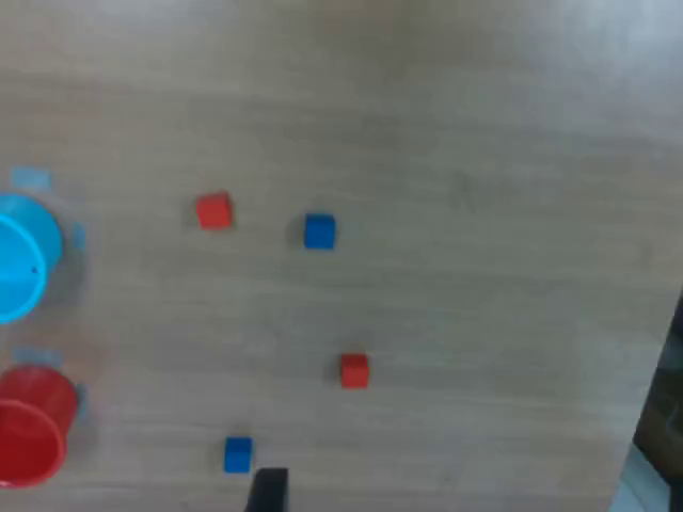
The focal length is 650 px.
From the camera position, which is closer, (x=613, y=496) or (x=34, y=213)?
(x=34, y=213)

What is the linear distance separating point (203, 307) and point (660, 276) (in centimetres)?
45.0

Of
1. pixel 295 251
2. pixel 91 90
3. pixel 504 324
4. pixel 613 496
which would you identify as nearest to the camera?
pixel 91 90

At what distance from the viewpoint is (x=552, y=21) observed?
0.554 m

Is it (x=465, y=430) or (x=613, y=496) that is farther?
(x=613, y=496)

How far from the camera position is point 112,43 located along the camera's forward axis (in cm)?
52.7

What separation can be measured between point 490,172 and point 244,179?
223mm

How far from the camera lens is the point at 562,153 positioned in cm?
59.7

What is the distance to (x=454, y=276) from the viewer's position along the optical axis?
0.633m

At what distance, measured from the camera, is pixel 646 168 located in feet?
2.004

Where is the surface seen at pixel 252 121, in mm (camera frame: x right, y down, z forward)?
(-76, -118, 560)

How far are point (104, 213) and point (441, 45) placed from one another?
325 mm

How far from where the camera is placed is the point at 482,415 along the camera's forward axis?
695 millimetres

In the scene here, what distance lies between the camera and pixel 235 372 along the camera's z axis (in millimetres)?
648

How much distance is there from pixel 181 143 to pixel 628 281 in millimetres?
447

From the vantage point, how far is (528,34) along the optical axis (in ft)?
1.824

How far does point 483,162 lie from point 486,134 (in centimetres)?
2.5

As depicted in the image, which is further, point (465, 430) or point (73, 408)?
point (465, 430)

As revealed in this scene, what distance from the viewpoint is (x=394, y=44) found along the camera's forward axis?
54.8 cm

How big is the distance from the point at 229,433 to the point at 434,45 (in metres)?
0.426

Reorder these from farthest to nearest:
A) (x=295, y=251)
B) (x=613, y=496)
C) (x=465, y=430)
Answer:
(x=613, y=496)
(x=465, y=430)
(x=295, y=251)

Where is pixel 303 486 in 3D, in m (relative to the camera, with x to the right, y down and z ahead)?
(-0.040, 0.247, 0.707)

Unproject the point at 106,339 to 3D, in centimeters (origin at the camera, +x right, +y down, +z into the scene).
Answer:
(-22.2, 7.7, 62.2)
